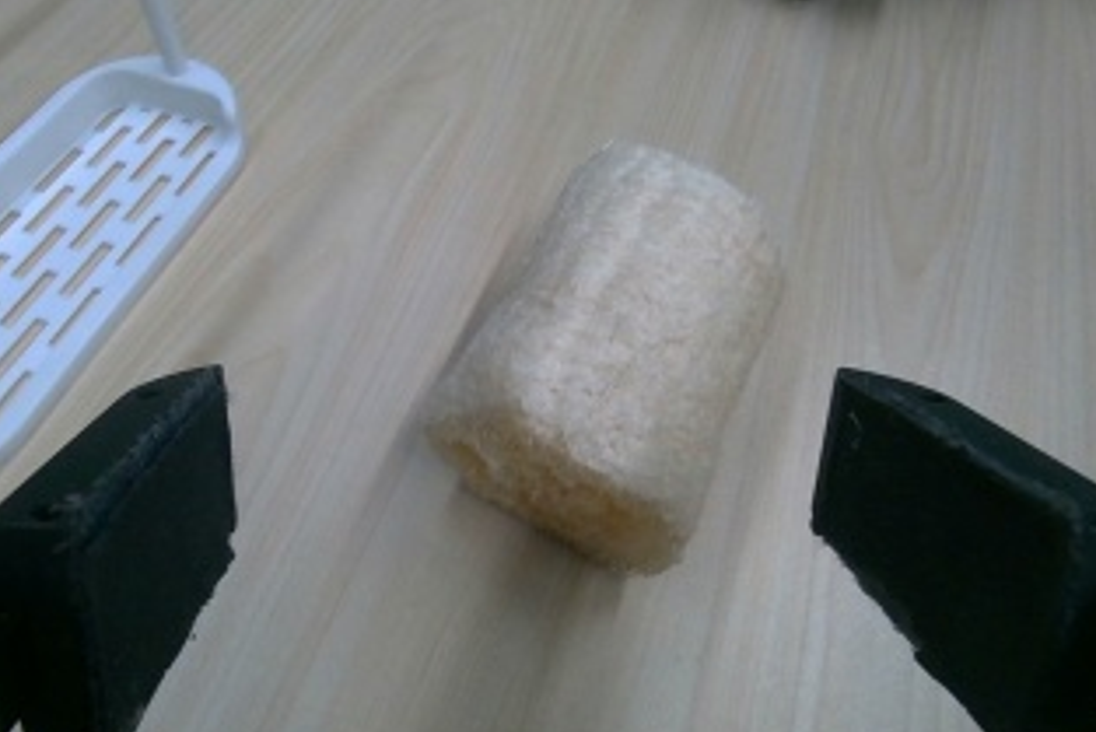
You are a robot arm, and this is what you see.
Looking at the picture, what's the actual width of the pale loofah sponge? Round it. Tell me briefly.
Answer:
Measured across, the pale loofah sponge comes to 5 cm.
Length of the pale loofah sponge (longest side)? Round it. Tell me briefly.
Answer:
In real life, the pale loofah sponge is about 9 cm long.
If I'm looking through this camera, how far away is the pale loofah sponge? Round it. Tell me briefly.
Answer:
The pale loofah sponge is at a depth of 14 cm.
